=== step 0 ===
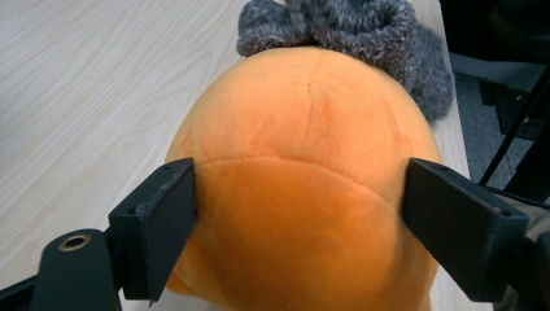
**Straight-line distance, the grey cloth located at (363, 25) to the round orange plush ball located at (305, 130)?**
about 2.6 in

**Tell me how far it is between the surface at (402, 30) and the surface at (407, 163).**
about 2.4 in

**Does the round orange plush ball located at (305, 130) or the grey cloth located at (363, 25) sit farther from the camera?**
the grey cloth

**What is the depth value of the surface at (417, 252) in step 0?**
about 3.4 in

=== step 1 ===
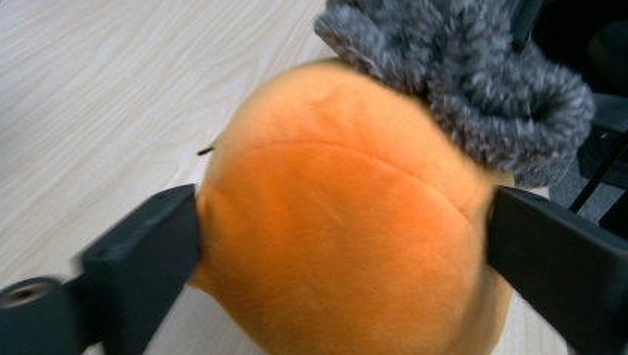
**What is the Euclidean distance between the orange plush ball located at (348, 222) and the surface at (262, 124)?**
about 1.3 in

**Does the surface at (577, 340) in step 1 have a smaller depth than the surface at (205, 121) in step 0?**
yes

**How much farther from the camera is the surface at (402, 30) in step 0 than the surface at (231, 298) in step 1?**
1.1 in

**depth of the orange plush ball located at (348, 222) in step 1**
about 3.1 in

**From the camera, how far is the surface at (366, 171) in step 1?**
about 3.1 in

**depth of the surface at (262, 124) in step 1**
about 3.4 in

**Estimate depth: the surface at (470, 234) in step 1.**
about 3.2 in

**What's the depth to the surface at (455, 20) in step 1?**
about 3.6 in

